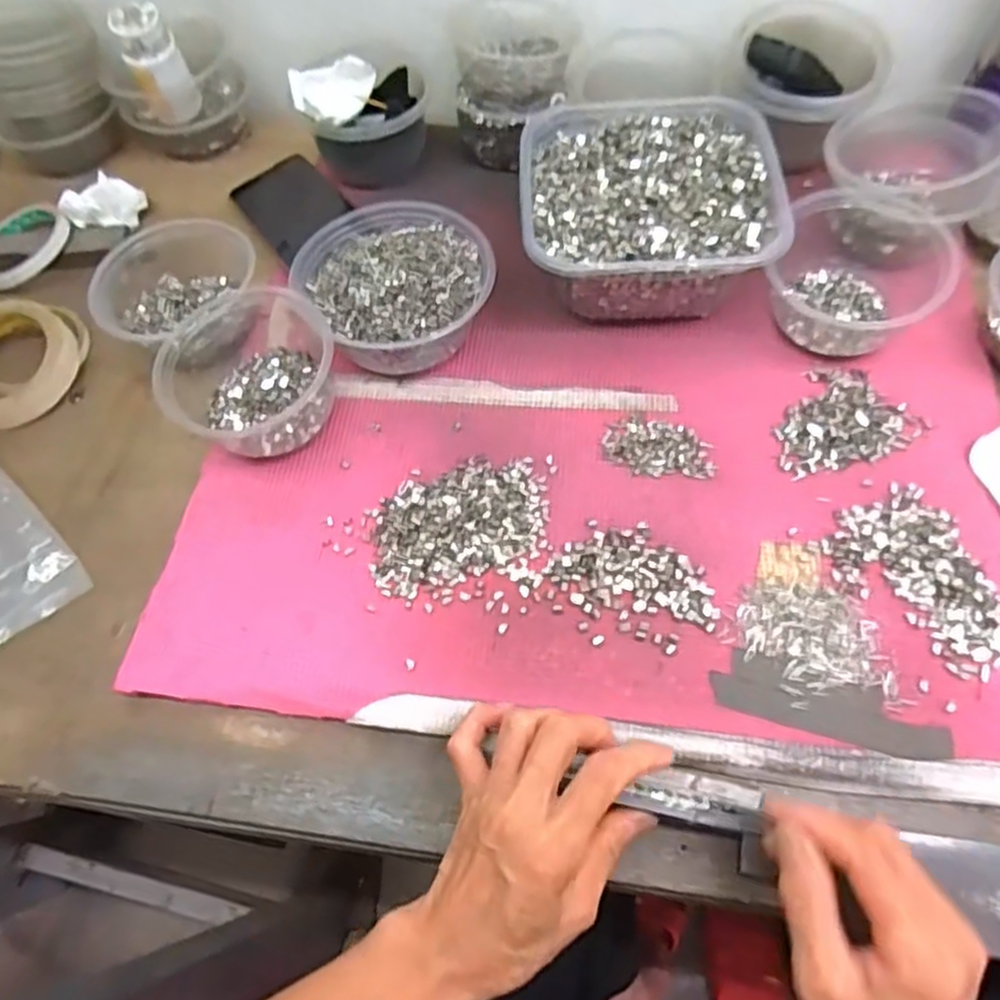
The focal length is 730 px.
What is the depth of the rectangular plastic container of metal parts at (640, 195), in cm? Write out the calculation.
Edge pixels: (519, 208), (791, 209)
True size ≈ 20.0 cm
Size in the image = √((791 − 519)² + (209 − 208)²) = 272 px
Distance = focal length × true size ÷ size in the image = 730 × 20.0 ÷ 272 = 53.7 cm
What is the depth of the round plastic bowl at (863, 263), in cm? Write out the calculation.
Edge pixels: (766, 269), (961, 269)
True size ≈ 13.5 cm
Size in the image = 961 − 766 = 195 px
Distance = focal length × true size ÷ size in the image = 730 × 13.5 ÷ 195 = 50.5 cm
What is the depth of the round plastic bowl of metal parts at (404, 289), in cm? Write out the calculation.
Edge pixels: (288, 282), (495, 282)
True size ≈ 14.8 cm
Size in the image = 495 − 288 = 207 px
Distance = focal length × true size ÷ size in the image = 730 × 14.8 ÷ 207 = 52.2 cm
